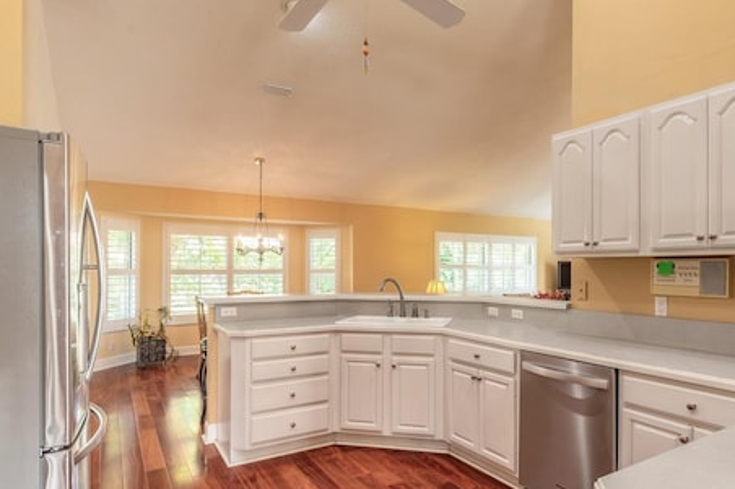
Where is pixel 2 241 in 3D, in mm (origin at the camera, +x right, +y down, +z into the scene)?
(-1092, -4, 1534)

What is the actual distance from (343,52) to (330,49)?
0.40ft

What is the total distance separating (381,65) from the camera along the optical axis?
4.31 m

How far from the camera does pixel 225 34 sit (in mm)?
3859

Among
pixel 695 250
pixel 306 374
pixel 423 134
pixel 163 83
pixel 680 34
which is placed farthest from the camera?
pixel 423 134

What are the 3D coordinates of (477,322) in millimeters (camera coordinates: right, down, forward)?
(861, 607, 3383)

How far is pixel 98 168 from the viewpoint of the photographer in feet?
19.6

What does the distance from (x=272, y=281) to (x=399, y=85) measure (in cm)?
454

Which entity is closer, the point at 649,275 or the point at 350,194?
the point at 649,275

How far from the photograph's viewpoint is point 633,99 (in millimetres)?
2608

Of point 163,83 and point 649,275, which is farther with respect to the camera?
point 163,83

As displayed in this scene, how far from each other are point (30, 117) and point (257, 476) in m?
2.40

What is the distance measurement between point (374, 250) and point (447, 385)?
4.77 meters

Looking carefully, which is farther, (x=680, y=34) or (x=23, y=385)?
(x=680, y=34)

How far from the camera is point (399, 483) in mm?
2669

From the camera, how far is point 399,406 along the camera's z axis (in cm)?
311

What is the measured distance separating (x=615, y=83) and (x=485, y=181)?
14.4ft

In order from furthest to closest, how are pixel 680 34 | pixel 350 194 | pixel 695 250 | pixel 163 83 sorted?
pixel 350 194
pixel 163 83
pixel 680 34
pixel 695 250

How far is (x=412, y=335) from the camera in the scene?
312 cm

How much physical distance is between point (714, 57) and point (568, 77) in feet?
7.88

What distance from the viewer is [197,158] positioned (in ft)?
19.2

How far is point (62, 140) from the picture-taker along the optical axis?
1630 millimetres

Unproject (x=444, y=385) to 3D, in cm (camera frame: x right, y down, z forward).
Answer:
(54, 97, 300)
